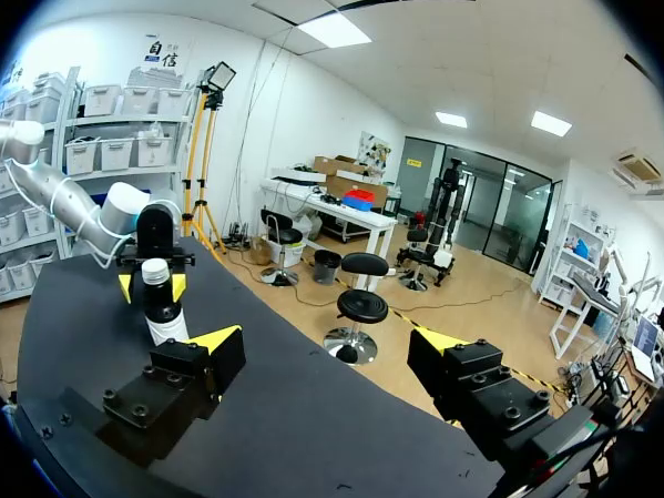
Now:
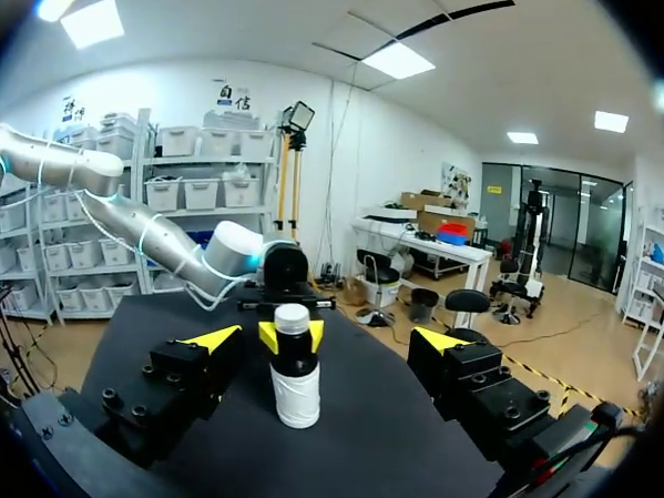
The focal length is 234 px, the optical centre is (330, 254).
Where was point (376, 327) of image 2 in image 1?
[279, 286]
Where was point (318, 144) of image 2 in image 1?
[236, 105]
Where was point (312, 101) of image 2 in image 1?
[238, 61]
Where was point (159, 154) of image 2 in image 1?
[81, 114]
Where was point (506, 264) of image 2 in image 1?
[415, 233]
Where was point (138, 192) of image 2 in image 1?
[58, 155]
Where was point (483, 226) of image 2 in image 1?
[397, 196]
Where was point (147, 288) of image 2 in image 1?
[66, 256]
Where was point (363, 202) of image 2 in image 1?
[274, 163]
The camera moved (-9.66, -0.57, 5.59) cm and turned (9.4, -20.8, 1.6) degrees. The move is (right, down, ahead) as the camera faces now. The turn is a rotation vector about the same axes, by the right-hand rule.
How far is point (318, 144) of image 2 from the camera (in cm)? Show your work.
In image 1: (236, 105)
Lens distortion: too large to triangulate
Depth by eye ≈ 234.1 cm
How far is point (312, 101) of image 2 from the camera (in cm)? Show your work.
In image 1: (238, 61)
Lens distortion: too large to triangulate
Depth by eye ≈ 215.3 cm
